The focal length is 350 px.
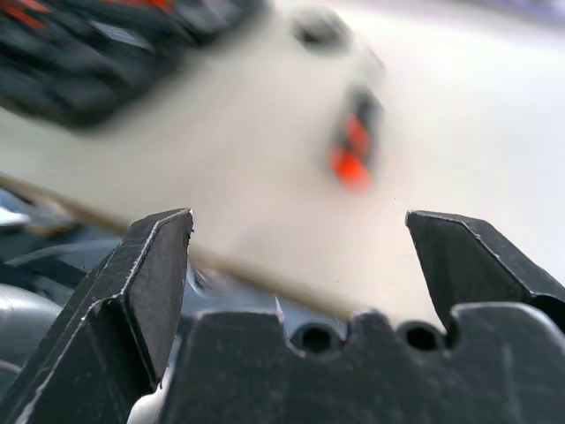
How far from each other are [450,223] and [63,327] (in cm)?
8.0

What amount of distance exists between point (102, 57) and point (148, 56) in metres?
0.039

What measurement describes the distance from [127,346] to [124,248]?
19mm

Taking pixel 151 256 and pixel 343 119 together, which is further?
pixel 343 119

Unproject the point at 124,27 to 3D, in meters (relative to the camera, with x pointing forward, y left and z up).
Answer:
(0.333, 0.150, 0.179)

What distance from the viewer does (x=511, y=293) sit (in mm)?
62

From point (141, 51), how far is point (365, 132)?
0.217 meters

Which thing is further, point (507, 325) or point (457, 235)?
point (457, 235)

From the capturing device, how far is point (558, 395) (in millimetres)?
41

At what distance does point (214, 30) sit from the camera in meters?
0.342

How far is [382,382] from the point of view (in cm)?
4.3

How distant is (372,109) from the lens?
28.6cm

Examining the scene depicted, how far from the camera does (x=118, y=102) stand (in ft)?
0.881

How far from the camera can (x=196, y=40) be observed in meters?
0.333

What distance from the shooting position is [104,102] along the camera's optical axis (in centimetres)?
26.5

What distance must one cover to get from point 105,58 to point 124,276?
310mm

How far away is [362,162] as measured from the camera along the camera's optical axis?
0.246 metres

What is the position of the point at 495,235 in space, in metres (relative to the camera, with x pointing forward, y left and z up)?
(0.072, -0.045, -0.005)

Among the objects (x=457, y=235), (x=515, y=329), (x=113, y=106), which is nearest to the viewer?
(x=515, y=329)

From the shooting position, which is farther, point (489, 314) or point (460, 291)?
point (460, 291)

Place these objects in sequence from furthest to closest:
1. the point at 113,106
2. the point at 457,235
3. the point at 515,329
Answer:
1. the point at 113,106
2. the point at 457,235
3. the point at 515,329

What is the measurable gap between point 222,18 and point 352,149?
0.215 meters

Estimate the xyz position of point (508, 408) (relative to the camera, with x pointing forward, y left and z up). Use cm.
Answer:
(3.9, -2.6, -2.3)
